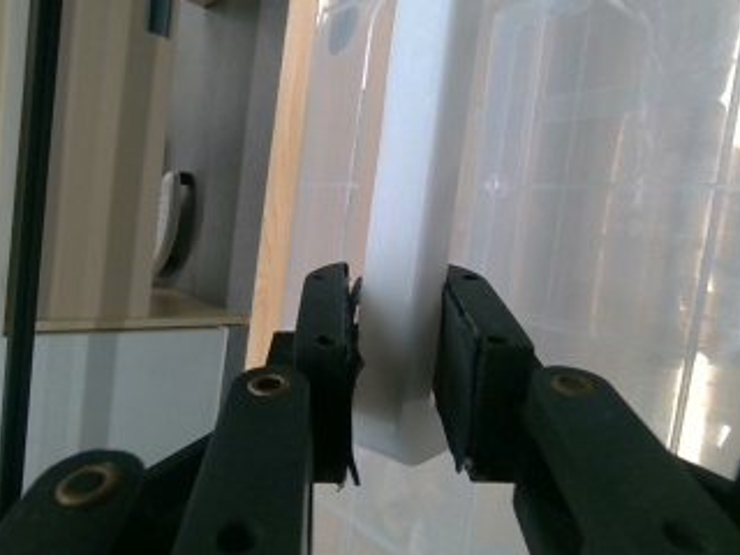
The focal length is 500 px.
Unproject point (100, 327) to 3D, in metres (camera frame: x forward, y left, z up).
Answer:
(1.287, 0.719, -0.133)

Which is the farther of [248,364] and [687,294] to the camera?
[248,364]

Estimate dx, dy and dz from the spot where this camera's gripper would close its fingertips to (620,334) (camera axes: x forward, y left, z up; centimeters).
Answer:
(16.5, -13.1, -2.4)

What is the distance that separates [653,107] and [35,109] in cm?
97.7

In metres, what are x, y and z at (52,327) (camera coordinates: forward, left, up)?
(1.205, 0.801, -0.125)

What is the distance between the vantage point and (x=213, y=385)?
1527 millimetres

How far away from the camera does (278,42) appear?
150.7cm

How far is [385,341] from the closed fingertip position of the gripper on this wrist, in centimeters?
0.8

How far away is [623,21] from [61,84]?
128.2 cm

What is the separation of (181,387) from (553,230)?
1.37m

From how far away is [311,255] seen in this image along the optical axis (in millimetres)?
458

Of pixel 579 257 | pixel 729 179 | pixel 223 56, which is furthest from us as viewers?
pixel 223 56

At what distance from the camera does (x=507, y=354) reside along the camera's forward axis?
81 mm

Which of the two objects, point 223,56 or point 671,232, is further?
point 223,56

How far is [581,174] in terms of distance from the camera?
11.60 inches

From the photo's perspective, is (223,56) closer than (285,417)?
No

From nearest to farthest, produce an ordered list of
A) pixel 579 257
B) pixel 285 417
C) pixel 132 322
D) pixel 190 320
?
pixel 285 417 → pixel 579 257 → pixel 132 322 → pixel 190 320

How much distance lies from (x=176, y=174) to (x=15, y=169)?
29.98 inches

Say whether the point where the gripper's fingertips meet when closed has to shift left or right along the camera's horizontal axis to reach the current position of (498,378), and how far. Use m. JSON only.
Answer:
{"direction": "right", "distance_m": 0.017}

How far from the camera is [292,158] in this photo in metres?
0.49

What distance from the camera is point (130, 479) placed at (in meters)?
0.06

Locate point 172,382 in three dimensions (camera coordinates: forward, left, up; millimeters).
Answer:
(1425, 578, -307)

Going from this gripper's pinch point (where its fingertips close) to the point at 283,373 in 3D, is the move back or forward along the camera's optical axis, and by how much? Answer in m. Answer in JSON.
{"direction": "back", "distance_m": 0.035}

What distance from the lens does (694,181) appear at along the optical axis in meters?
0.26

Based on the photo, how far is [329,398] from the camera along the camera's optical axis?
8.3 cm

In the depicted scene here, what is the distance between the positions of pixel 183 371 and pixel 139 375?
0.427 feet

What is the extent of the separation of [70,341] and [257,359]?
3.125ft
